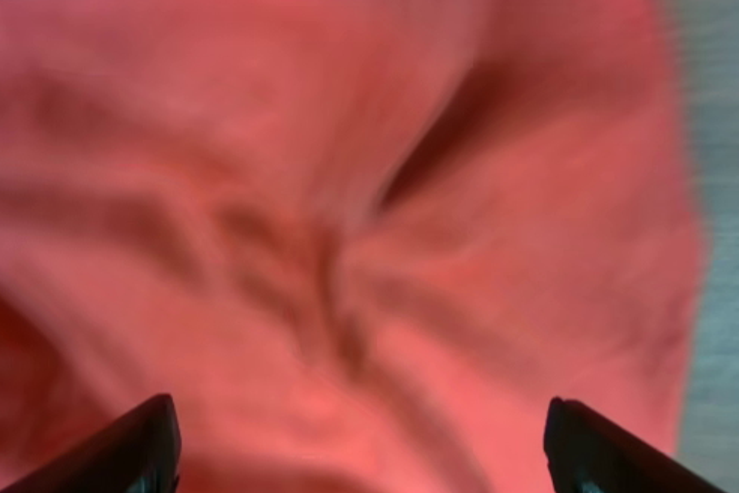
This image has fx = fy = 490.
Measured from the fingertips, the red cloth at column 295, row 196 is 6.6 cm away.
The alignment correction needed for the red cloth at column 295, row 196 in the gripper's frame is 2.2 cm to the left and 2.6 cm up.
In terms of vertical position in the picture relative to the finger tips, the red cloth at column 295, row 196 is further up.
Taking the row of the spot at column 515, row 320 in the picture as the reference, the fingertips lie below it.
